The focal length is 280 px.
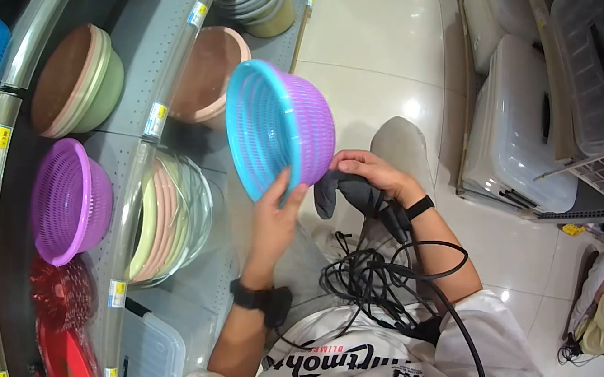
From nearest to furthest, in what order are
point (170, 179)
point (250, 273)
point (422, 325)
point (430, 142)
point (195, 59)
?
point (250, 273), point (422, 325), point (170, 179), point (195, 59), point (430, 142)

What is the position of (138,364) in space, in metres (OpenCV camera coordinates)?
(-0.533, 0.627, 0.697)

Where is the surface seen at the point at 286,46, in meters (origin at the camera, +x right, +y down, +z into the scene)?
(-0.049, -0.629, 1.120)

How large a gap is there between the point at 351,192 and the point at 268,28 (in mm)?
904

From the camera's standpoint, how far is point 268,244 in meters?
0.38

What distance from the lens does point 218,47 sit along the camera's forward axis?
938 millimetres

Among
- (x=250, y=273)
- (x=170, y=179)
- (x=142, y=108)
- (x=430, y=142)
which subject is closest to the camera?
(x=250, y=273)

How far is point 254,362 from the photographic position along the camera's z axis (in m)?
0.40

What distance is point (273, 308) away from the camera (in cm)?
38.4

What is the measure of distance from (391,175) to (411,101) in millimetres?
835

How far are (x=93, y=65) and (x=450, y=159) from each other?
1.25 meters

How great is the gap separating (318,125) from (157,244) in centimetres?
42.1

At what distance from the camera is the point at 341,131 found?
117.4 centimetres

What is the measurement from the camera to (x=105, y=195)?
1.498ft

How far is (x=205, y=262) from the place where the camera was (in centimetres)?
111.2

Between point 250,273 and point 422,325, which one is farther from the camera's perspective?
point 422,325

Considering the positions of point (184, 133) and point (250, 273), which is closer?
point (250, 273)

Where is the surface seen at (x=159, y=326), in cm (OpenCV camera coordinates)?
(-42.9, 44.1, 70.9)

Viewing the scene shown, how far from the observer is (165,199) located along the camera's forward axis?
557 millimetres

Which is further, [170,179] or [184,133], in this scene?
[184,133]

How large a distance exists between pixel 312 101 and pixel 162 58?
0.37 m

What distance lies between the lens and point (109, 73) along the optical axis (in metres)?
0.44

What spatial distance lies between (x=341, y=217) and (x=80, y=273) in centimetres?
95.7
